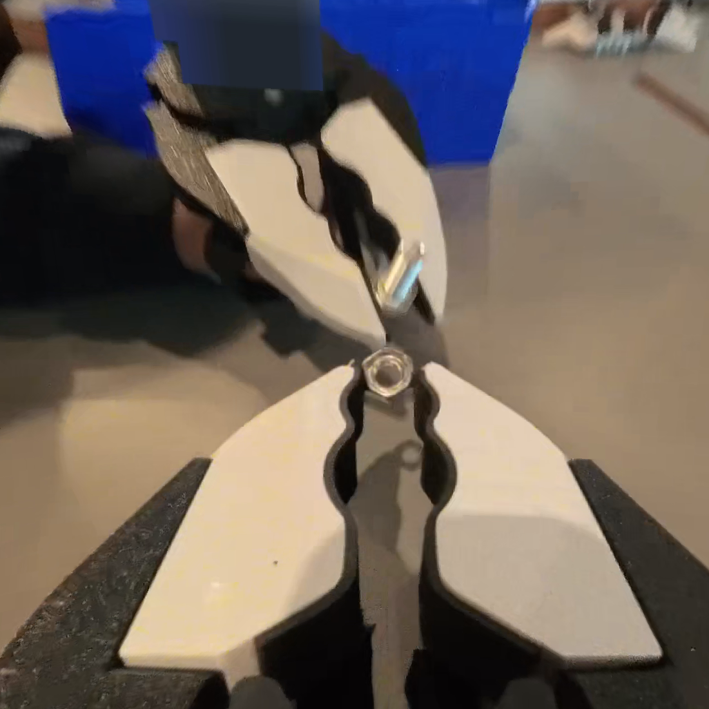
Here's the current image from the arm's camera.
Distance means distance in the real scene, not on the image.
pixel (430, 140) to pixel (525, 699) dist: 0.388 m.
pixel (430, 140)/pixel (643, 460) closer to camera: Pixel (643, 460).
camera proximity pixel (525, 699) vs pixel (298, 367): Pixel (525, 699).
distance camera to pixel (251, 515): 0.081 m.
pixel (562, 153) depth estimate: 0.419 m.
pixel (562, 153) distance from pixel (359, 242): 0.283 m.
